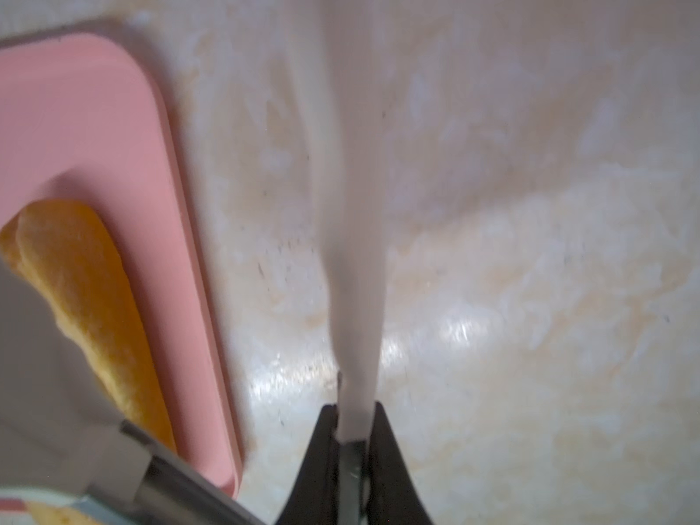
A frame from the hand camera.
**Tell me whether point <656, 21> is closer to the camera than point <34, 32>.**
yes

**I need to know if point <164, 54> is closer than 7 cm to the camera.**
no

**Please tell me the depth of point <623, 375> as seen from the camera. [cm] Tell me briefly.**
I'd estimate 16 cm.

